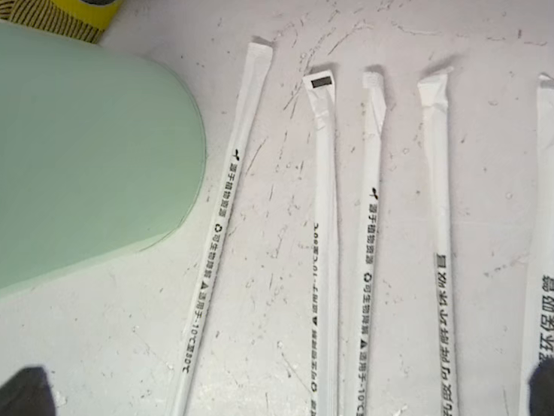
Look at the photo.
- the depth at the surface at x=65, y=397? Round it.
- Roughly 32cm.
- How far away does the surface at x=207, y=100 sit from the point where this was shot? Round it.
- I'd estimate 27cm.
- How far from the camera would you say the surface at x=452, y=261 is? Round it.
- That's 24cm.
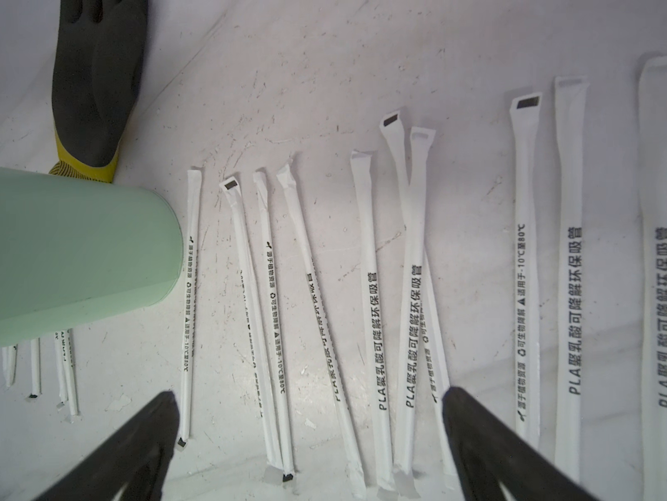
- the depth at the surface at x=557, y=174? Round it.
- Roughly 18cm.
- How far away does the surface at x=160, y=64 sit from the point where this was shot? Round it.
- I'd estimate 23cm.
- How far from the camera would you say the surface at x=501, y=59 is? Round it.
- That's 18cm.
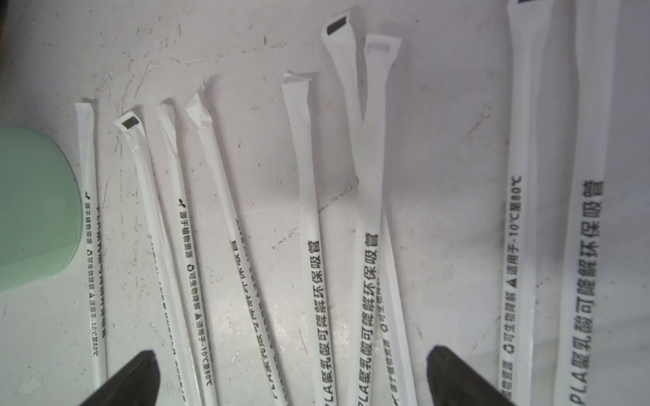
- the depth at the surface at x=247, y=92? Round it.
- Roughly 15cm.
- How far away does the surface at x=565, y=174 sit from the point where this was shot? Round it.
- I'd estimate 13cm.
- How far from the camera would you say the surface at x=485, y=321 is? Round it.
- That's 14cm.
